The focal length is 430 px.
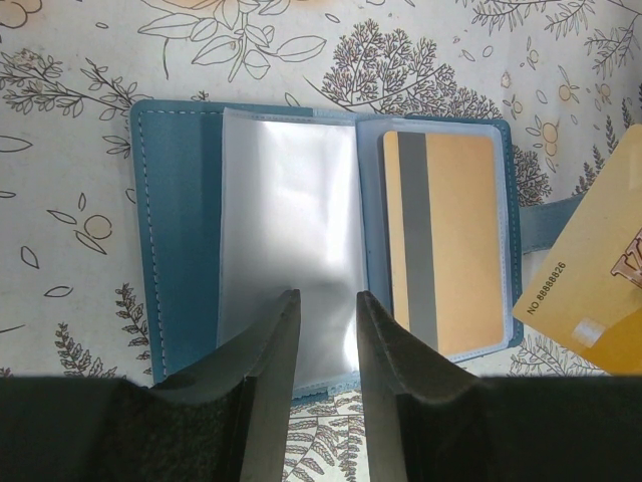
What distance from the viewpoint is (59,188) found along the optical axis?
126 mm

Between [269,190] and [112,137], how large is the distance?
0.049 m

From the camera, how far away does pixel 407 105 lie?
0.175m

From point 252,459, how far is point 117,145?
0.105 metres

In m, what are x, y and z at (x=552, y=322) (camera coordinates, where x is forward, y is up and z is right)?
(0.166, -0.032, 0.091)

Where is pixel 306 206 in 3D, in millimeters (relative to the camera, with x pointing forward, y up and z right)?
(148, 12, -5)

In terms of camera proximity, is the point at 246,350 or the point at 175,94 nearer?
the point at 246,350

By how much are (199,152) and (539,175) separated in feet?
0.526

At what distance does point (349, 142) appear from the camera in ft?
0.500

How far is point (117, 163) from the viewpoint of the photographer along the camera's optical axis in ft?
0.434

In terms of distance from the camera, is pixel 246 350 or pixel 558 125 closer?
pixel 246 350

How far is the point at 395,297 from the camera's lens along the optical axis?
15.5 centimetres

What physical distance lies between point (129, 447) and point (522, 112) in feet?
0.705

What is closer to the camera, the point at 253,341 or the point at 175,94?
the point at 253,341

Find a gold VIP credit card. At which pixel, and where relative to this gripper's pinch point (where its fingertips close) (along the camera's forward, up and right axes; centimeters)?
[640, 266], offset (0.1, 1.1, 11.2)

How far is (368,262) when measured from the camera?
15.8 cm

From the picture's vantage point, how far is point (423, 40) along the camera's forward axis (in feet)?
0.583

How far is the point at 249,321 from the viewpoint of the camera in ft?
0.473
